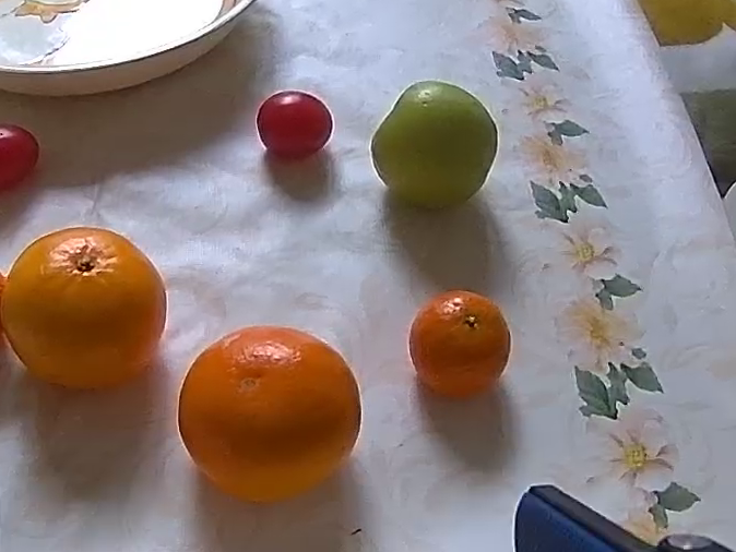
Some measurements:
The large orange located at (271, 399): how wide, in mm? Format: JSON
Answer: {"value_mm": 56}
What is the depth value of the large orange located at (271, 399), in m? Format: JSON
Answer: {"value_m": 0.239}
